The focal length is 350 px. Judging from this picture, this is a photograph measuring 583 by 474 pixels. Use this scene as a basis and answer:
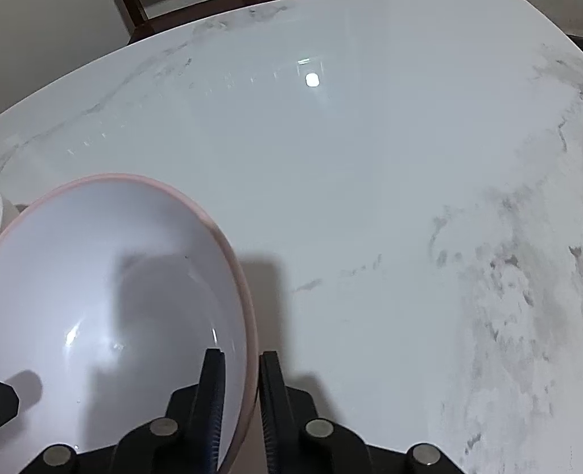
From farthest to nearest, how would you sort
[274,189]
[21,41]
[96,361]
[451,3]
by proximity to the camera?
[21,41] → [451,3] → [274,189] → [96,361]

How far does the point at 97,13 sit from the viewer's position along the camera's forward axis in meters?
0.71

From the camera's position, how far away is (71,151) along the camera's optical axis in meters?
0.28

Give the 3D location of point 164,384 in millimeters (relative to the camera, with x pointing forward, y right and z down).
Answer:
(161, -65, 77)

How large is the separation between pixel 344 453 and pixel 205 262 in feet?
0.33

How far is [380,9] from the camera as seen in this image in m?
0.32

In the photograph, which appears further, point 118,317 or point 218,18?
point 218,18

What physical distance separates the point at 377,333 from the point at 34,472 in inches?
6.24

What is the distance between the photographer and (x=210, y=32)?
0.33 metres

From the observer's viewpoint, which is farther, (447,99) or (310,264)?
(447,99)

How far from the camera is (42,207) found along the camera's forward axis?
0.13m

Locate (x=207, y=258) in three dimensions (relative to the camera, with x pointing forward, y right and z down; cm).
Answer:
(14.0, -3.4, 0.9)

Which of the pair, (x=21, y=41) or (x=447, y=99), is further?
(x=21, y=41)

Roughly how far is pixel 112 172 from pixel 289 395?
0.773 ft

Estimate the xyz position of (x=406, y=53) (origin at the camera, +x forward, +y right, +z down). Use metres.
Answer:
(0.273, 0.109, -0.165)

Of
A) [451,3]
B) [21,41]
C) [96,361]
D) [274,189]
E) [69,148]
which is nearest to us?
[96,361]

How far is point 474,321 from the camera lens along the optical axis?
166mm

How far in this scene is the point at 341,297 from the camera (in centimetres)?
18.2

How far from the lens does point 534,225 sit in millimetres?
186

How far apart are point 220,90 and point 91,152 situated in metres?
0.13

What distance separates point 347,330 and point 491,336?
81mm

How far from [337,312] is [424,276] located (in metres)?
0.05

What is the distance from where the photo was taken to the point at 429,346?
0.538 feet
